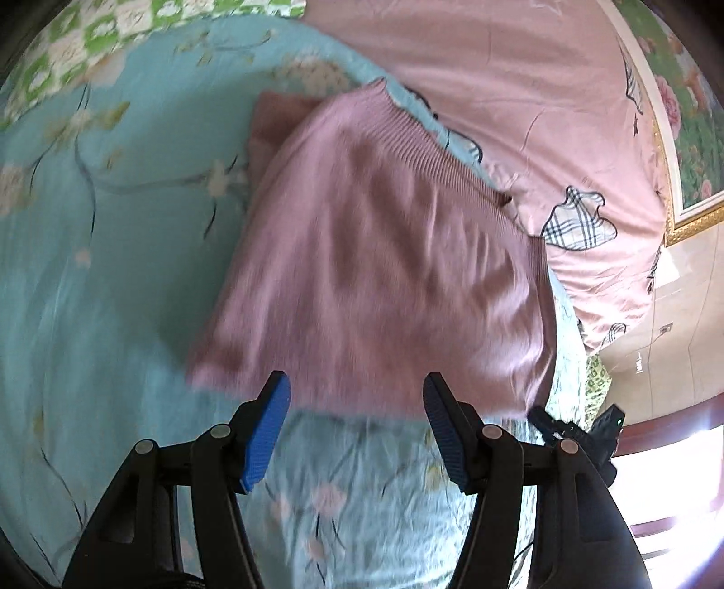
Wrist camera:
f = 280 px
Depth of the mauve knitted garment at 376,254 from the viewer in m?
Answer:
about 0.206 metres
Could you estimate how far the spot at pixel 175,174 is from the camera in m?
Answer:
about 0.140 metres
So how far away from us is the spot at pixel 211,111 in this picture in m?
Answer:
about 0.154 metres
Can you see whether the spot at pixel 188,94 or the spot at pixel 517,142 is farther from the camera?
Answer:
the spot at pixel 517,142
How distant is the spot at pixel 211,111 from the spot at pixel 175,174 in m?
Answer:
about 0.065 metres
